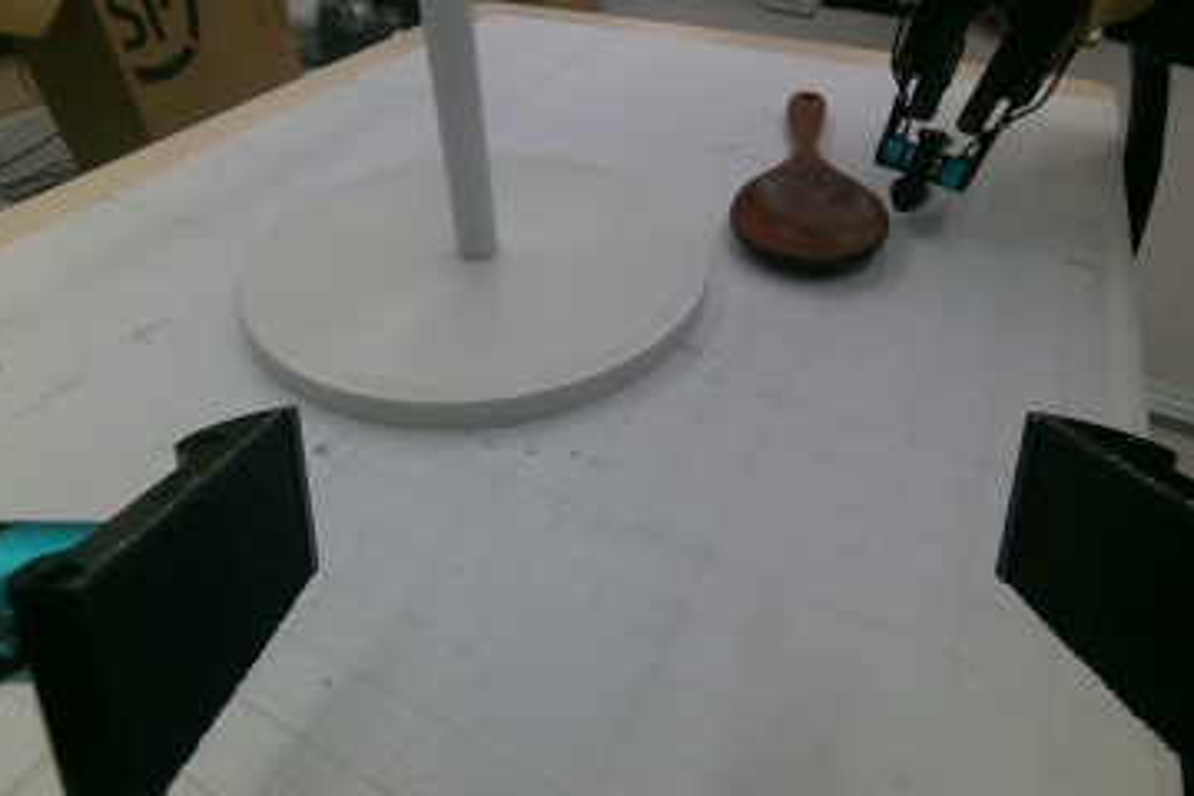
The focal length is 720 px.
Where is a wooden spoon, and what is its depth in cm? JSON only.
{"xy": [810, 223], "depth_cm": 32.5}
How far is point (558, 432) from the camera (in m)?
0.25
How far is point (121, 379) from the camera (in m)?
0.28
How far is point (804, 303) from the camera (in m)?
0.32
